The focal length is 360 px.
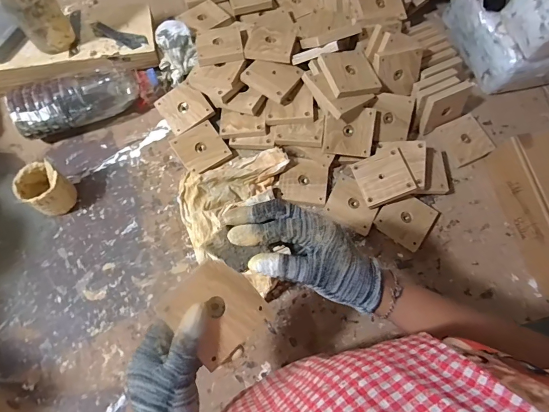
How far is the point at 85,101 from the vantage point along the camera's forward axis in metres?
0.595

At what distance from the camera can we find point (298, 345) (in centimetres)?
54.9

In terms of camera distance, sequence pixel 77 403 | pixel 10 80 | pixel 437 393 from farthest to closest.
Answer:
pixel 10 80, pixel 77 403, pixel 437 393

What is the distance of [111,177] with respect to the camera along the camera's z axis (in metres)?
0.627

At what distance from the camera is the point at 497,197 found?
669mm

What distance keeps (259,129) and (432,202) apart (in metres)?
0.330

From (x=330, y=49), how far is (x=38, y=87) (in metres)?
0.480

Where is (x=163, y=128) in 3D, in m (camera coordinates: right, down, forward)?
(-0.206, -0.144, 0.666)

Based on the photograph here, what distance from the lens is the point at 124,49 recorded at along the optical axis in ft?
2.043

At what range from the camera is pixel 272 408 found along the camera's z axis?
0.288m

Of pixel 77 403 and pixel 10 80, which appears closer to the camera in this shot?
pixel 77 403

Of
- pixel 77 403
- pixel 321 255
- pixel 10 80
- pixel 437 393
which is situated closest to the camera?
pixel 437 393

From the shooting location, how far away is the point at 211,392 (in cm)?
51.3

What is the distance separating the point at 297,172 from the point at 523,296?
0.416 metres

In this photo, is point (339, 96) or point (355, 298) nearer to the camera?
point (355, 298)

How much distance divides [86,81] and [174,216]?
26.7cm

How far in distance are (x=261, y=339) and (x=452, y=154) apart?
18.72 inches

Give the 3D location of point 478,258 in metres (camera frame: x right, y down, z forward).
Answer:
(0.341, 0.087, 0.618)

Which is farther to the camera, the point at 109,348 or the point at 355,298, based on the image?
the point at 109,348

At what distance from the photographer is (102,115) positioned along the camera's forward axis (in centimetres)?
62.8

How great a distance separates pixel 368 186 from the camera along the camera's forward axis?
0.611m

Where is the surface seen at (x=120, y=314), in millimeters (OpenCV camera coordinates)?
(-229, 161, 548)

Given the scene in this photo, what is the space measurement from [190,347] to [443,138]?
0.587 m
